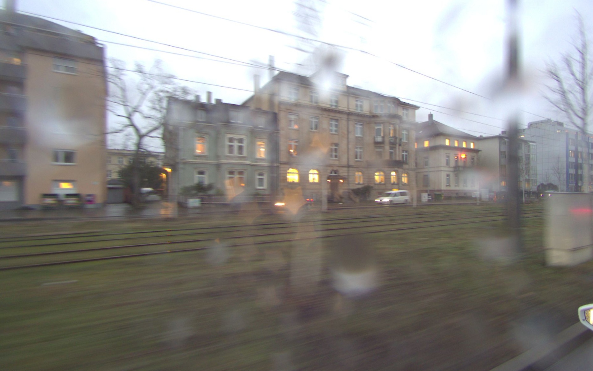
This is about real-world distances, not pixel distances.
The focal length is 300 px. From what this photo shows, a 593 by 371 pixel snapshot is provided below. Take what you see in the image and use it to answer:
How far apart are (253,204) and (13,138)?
22393 mm

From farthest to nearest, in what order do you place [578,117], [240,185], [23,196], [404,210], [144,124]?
[240,185]
[23,196]
[144,124]
[404,210]
[578,117]

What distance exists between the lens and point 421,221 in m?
13.6

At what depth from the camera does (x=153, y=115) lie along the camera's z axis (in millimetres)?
27242

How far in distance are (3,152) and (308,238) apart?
32898 mm

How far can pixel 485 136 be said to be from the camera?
7187 centimetres

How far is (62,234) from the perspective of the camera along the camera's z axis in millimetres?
10441

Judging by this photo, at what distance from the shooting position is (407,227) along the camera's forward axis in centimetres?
1161

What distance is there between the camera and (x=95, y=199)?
29.8m

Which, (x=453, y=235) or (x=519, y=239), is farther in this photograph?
(x=453, y=235)

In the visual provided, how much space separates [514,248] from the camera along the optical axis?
24.0 ft

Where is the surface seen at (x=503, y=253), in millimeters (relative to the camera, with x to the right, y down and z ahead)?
(4528, 1393, 6730)

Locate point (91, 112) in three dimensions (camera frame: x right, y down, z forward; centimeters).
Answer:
(-2015, -703, 2959)

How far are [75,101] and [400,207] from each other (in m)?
30.9

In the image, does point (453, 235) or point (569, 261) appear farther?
point (453, 235)

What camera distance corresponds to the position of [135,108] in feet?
93.4

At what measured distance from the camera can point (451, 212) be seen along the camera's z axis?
17568 millimetres

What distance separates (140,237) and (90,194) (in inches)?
975

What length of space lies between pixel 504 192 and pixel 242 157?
107ft

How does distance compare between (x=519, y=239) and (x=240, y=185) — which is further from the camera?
(x=240, y=185)

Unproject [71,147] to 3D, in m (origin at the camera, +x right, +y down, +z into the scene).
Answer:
(-21.52, -3.66, 28.81)

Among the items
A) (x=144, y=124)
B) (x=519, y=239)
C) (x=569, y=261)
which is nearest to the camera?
(x=569, y=261)

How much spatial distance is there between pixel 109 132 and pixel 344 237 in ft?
84.9
